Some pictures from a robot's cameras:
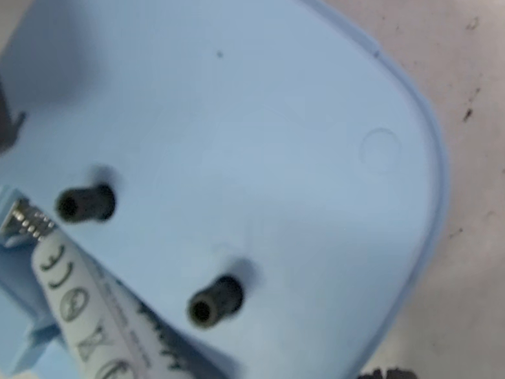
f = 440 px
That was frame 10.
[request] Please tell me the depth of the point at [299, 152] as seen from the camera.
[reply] around 2.9 inches
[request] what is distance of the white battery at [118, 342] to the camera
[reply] around 3.5 inches
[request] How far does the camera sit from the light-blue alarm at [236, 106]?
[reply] around 3.1 inches
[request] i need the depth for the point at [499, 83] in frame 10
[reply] around 3.7 inches
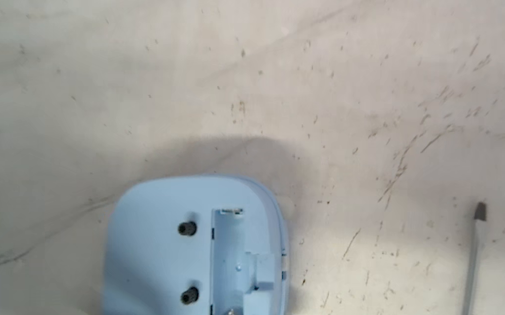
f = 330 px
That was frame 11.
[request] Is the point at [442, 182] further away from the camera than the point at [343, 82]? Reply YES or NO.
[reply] NO
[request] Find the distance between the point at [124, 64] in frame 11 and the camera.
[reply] around 9.7 inches
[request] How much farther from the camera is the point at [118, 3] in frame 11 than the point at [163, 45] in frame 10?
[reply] 6.8 inches
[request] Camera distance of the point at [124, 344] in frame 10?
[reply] around 3.4 inches
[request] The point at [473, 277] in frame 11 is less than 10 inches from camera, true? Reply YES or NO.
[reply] YES
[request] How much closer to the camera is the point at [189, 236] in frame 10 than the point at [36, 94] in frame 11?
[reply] 7.1 inches
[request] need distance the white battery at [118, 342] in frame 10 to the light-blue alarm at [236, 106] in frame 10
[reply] around 1.7 inches
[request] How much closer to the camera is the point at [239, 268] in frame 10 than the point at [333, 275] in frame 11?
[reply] 3.9 inches
